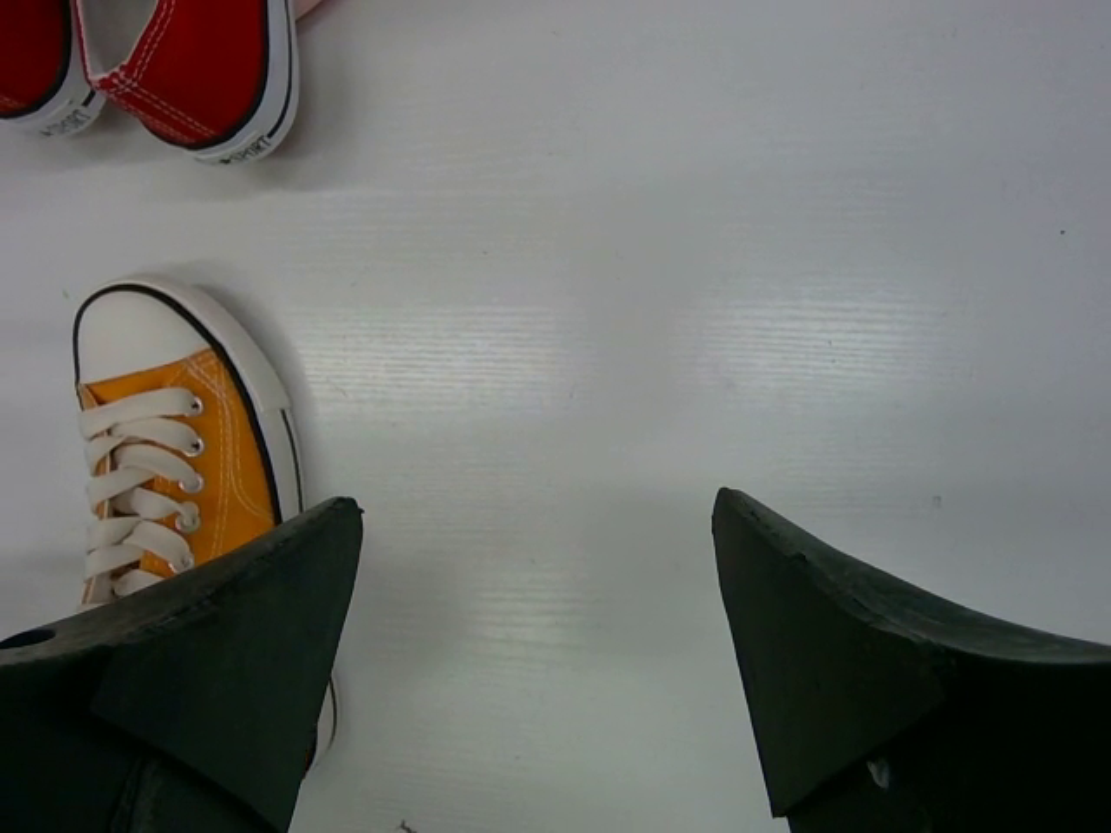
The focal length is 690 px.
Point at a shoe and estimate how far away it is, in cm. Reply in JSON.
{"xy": [205, 70], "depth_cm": 25.0}
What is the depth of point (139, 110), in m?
0.244
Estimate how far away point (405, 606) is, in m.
0.327
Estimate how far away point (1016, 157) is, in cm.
28.7
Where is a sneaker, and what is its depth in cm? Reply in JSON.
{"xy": [186, 426], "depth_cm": 29.6}
